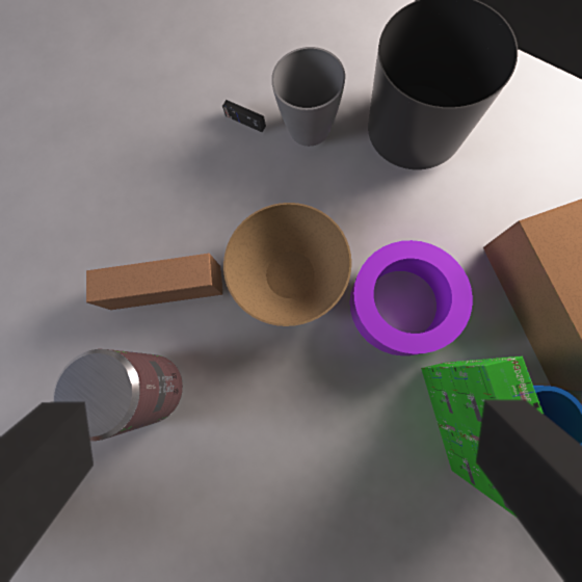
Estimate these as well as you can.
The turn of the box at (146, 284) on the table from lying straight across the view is 7 degrees.
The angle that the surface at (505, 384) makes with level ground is 0 degrees.
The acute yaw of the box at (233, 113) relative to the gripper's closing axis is 29 degrees.
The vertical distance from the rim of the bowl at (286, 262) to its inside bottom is 5.0 centimetres.
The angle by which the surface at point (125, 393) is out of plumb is 90 degrees.
